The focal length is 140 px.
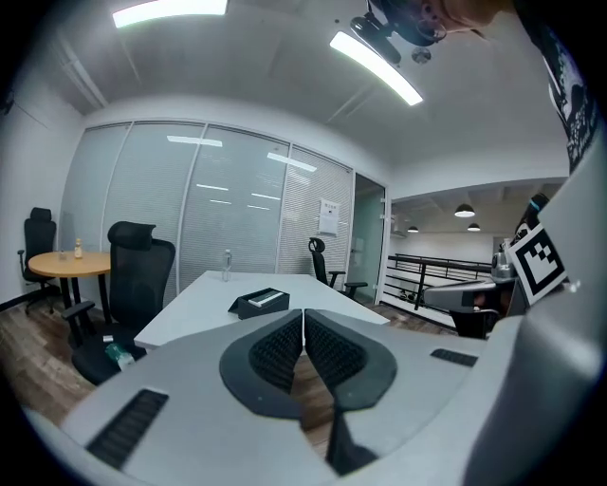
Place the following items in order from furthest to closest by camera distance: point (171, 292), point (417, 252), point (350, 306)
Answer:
point (417, 252) > point (171, 292) > point (350, 306)

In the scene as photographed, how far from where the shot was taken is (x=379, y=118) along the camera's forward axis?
79.40 inches

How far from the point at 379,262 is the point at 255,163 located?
8.538 ft

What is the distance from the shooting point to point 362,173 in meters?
2.22

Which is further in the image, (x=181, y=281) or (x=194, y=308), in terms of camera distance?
(x=181, y=281)

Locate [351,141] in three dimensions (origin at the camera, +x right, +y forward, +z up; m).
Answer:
(0.888, 2.137, 1.760)

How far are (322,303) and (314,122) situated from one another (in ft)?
8.09

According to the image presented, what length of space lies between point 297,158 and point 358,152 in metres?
1.27

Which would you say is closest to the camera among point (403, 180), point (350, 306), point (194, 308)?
point (194, 308)

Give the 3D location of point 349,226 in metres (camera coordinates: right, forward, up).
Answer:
(0.742, 2.108, 0.240)

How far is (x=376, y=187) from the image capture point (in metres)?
2.51

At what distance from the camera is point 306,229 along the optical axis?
1.83 metres

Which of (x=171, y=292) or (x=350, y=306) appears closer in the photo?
(x=350, y=306)

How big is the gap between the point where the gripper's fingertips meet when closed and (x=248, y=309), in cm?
49.0

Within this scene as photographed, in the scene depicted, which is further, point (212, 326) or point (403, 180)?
point (403, 180)

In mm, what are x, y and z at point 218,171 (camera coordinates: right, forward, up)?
(-920, 1385, 795)

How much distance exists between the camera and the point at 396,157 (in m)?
2.46

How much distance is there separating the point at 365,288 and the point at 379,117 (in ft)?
10.81

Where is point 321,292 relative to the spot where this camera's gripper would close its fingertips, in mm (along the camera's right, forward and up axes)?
(139, 846, -299)

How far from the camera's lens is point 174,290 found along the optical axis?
1.22 metres

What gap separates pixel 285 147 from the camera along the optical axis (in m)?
1.69

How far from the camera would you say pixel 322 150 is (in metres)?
1.92

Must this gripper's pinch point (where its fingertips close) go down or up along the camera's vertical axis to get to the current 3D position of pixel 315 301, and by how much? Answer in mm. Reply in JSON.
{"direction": "down", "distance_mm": 292}

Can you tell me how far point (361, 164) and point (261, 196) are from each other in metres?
1.86

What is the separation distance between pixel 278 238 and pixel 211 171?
43.25 inches

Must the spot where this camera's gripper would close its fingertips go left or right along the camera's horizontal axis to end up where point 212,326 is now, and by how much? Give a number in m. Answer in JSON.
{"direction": "left", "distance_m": 0.333}

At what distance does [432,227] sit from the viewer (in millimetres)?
3775
